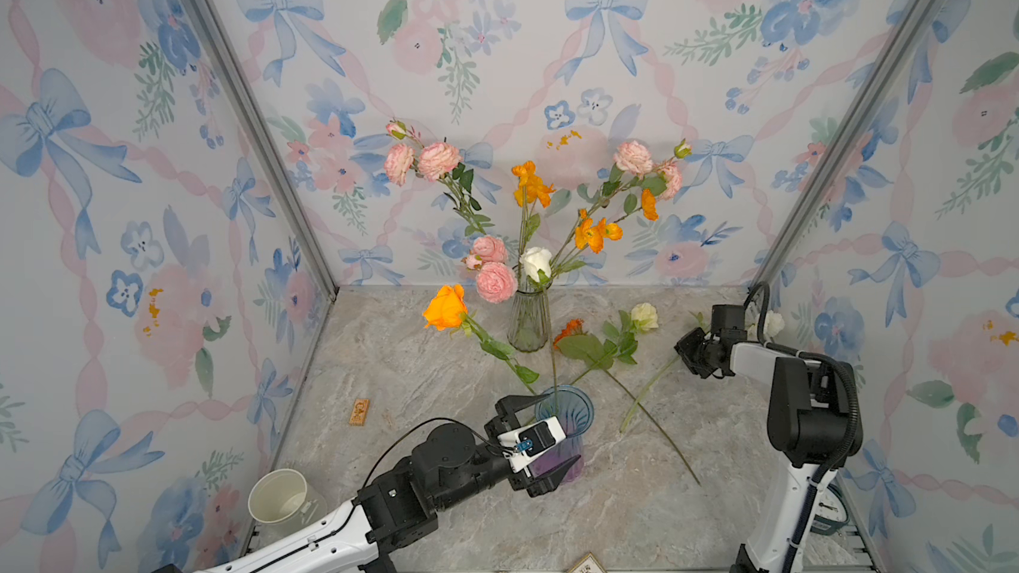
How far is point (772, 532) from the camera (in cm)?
63.2
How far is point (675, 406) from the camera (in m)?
1.009
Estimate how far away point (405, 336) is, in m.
1.137
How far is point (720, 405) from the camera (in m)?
1.009
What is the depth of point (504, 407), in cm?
60.8
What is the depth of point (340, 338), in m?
1.126
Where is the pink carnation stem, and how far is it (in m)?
(495, 282), 0.776 m
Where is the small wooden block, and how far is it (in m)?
(361, 412), 0.979 m
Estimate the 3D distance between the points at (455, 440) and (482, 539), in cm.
40.4
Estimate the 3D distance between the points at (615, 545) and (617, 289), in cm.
67.3
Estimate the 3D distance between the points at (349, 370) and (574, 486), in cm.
58.6
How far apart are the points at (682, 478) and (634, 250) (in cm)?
58.4
